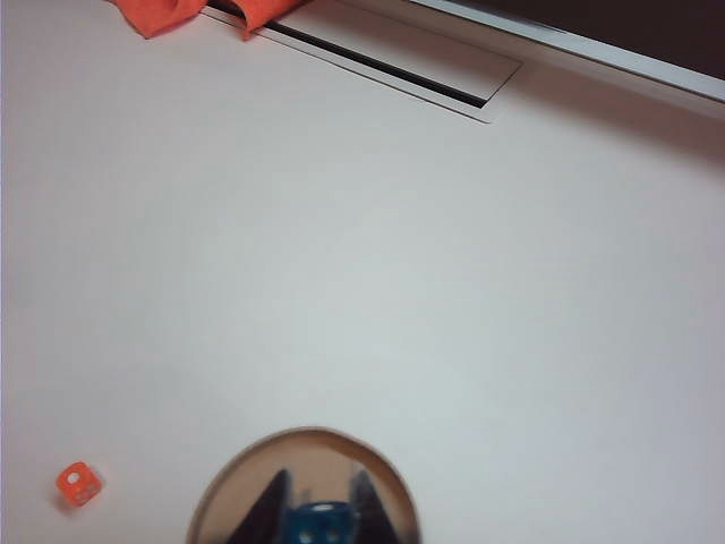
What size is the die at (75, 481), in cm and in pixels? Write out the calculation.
Actual span ≈ 1.5 cm
Opposite edges: (65, 468), (89, 498)
Apparent span = √((89 − 65)² + (498 − 468)²) = 38 px
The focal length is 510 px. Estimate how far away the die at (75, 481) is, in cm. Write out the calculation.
Distance from the camera = focal length × actual span ÷ apparent span = 510 × 1.5 ÷ 38 = 20.1 cm
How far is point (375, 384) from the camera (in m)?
0.244
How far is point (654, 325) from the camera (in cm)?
27.7
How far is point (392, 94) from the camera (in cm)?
41.3
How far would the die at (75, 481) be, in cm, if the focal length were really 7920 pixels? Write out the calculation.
Distance from the camera = focal length × actual span ÷ apparent span = 7920 × 1.5 ÷ 38 = 312.6 cm
